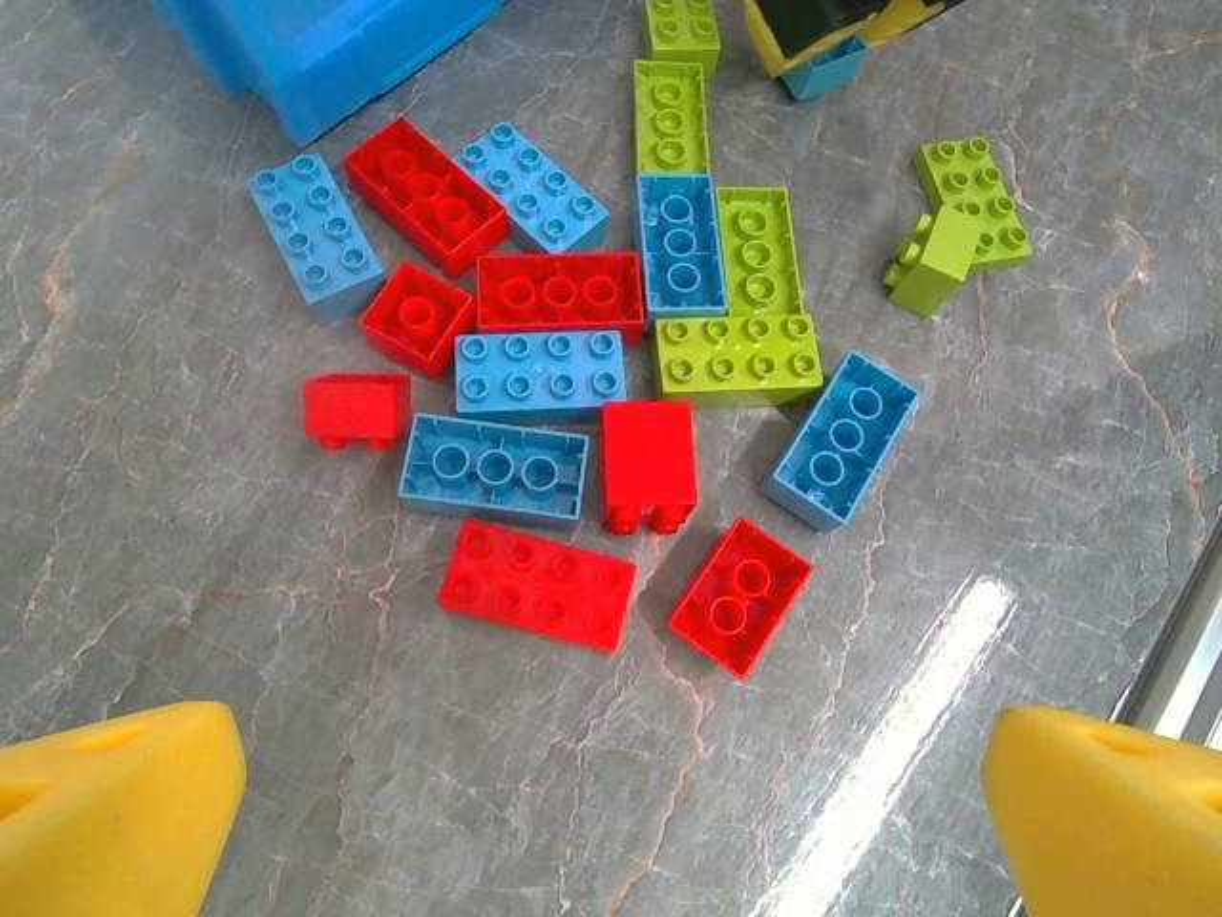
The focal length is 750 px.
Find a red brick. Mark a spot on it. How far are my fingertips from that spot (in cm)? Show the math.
Where the fingertips would meet: pixel (611, 738), depth ~ 9.4 cm
Red brick: pixel (739, 597), depth ~ 26.5 cm
Ahead = object depth - fingertip depth = 26.5 - 9.4 = 17.1 cm
Right of the fingertips ~ 4.7 cm
Down from the fingertips ~ 1.3 cm
Distance = sqrt(ahead**2 + right**2 + down**2) = sqrt(17.1**2 + 4.7**2 + 1.3**2) = 17.8 cm
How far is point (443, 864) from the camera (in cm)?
24.8
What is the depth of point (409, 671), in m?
0.266
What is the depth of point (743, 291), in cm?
31.3
